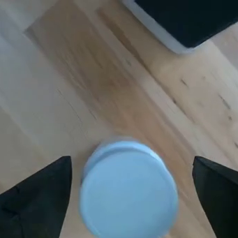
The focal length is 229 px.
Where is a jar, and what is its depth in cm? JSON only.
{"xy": [128, 193], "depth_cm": 8.0}
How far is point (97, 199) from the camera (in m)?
0.081
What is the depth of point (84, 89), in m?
0.152
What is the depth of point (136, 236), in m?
0.081
